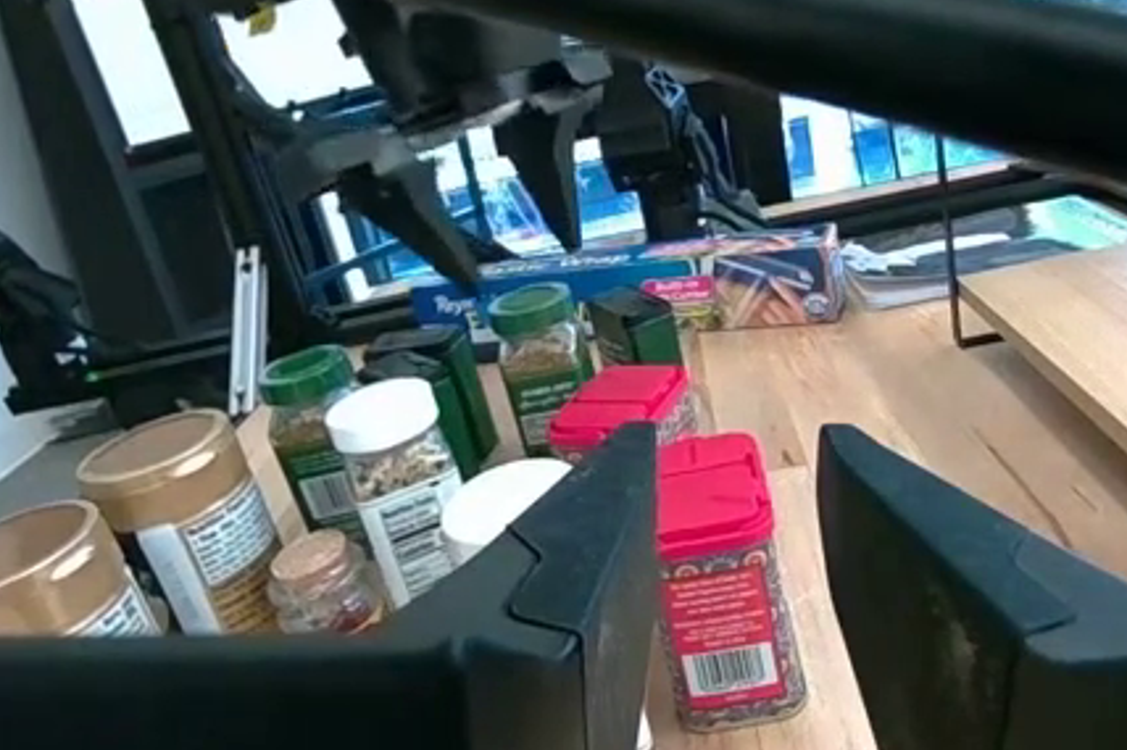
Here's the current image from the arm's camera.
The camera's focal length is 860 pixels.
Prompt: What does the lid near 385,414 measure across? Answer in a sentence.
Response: In reality, the lid near 385,414 is 4.2 cm wide.

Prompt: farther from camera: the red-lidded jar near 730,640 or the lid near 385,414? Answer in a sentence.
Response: In this photo, of the red-lidded jar near 730,640 and the lid near 385,414, the more distant one is the lid.

